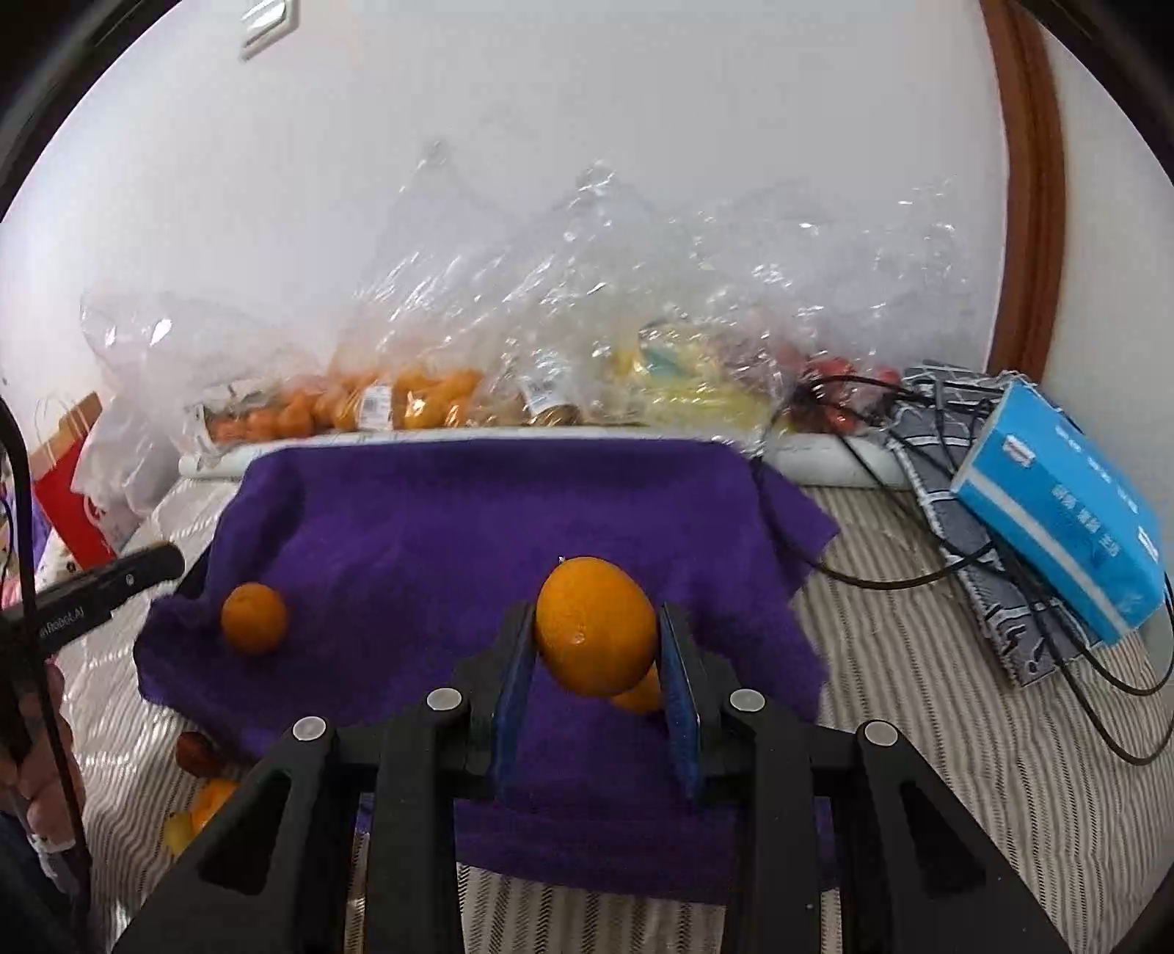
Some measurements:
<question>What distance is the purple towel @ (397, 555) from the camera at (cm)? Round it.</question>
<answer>About 25 centimeters.</answer>
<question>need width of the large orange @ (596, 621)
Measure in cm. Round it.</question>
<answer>About 3 centimeters.</answer>
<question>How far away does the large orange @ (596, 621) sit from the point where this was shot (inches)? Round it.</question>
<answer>About 4 inches.</answer>
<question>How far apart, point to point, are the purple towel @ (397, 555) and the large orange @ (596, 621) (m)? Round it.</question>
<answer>About 0.18 meters.</answer>
